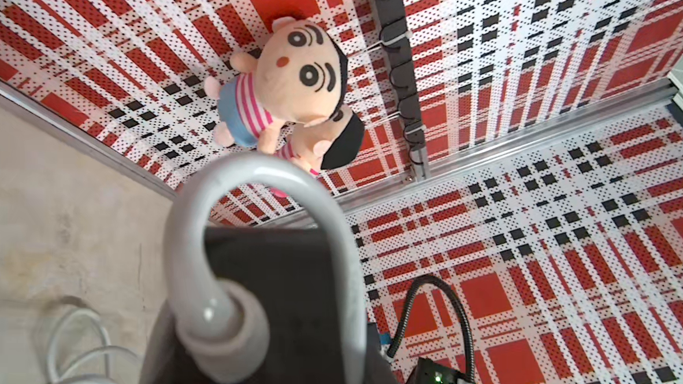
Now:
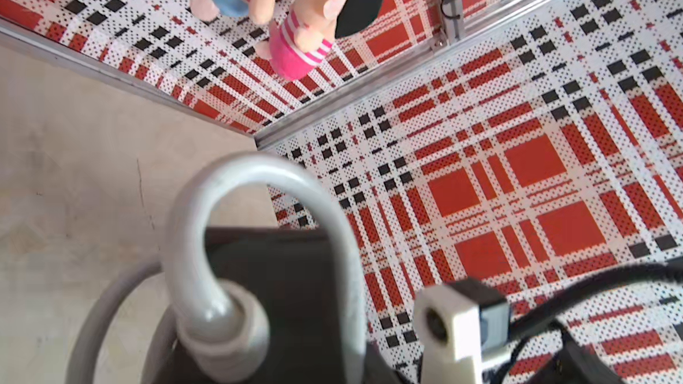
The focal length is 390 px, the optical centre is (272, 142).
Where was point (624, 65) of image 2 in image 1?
[559, 222]
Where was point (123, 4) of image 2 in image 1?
[154, 116]
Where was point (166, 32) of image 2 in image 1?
[183, 140]
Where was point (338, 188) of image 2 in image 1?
hidden
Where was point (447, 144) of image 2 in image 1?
[411, 269]
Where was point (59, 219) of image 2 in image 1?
[73, 290]
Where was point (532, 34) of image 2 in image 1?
[486, 183]
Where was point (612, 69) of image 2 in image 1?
[549, 223]
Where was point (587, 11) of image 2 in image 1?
[530, 172]
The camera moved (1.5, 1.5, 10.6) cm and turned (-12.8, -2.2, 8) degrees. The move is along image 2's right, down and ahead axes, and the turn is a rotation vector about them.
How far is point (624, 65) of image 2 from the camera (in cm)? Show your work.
Same point in image 1: (559, 222)
Lens distortion: small
Corrected for the turn = (559, 222) rotated by (12.8, 2.2, -8) degrees = (582, 93)
Parallax in x = 582 − 624 = -42 px
Pixels from centre = 582 − 272 = 310 px
Depth = (focal length × move right − pixels from centre × move ahead) / parallax = (390 × 1.5 − 310 × 10.6) / (-42) = (585 − 3286) / (-42) = -2701 / (-42) = 64.3 cm
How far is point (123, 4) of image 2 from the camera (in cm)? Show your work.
Same point in image 1: (154, 116)
Lens distortion: small, but non-square pixels can throw off triangulation
Depth by eye ≈ 50.7 cm
